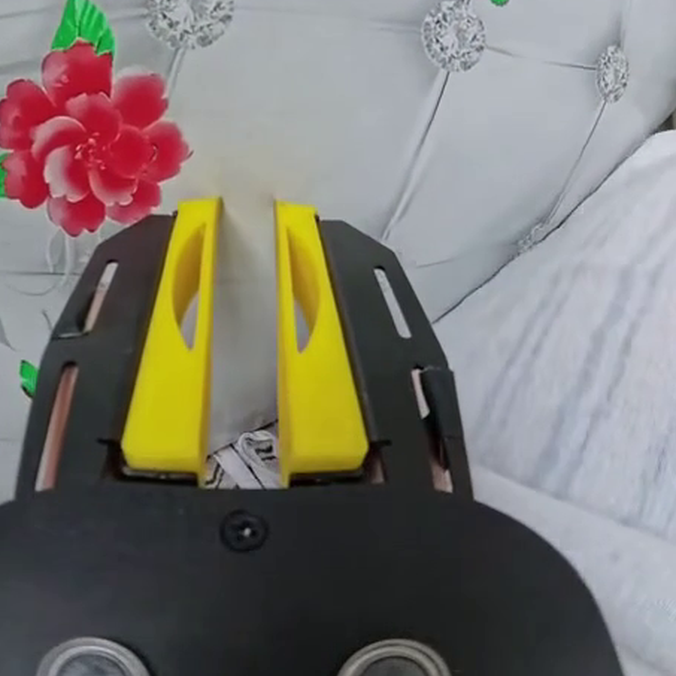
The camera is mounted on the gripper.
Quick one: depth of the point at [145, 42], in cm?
Approx. 13.9 cm.
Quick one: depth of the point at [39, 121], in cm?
Approx. 14.5 cm.
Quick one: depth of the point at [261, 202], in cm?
Approx. 19.8 cm.
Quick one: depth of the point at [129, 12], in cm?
Approx. 12.9 cm.
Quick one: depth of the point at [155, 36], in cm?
Approx. 13.9 cm.
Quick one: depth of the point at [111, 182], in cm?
Approx. 17.3 cm.
